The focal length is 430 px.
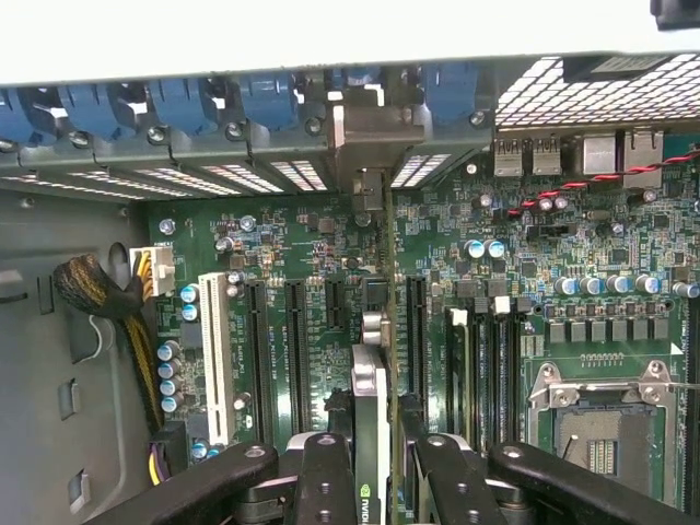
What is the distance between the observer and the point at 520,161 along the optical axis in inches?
7.83

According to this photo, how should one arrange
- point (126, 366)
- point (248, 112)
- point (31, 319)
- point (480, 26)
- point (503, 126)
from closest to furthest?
point (480, 26), point (248, 112), point (31, 319), point (503, 126), point (126, 366)

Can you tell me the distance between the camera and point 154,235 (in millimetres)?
221

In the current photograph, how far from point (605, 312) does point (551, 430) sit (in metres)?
0.07

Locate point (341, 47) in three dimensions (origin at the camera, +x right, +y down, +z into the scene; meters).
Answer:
(-0.001, -0.034, 0.067)

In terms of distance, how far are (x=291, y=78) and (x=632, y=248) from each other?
0.650 feet

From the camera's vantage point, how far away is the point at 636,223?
0.21 m

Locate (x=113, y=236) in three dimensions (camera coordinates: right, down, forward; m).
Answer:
(-0.111, -0.015, 0.201)

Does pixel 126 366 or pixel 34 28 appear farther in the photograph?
pixel 126 366

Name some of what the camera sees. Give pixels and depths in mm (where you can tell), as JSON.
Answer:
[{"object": "gpu", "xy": [369, 377]}, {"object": "processor socket", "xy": [607, 420], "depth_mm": 220}]

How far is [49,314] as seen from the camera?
15.9cm

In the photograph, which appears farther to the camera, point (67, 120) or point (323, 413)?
point (323, 413)

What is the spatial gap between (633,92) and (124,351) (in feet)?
0.77

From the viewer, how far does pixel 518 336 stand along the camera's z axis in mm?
218

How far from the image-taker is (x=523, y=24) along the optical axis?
0.217 ft

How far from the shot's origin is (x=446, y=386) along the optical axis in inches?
8.72

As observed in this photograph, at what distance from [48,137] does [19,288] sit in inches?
2.63

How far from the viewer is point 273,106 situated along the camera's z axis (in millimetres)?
98
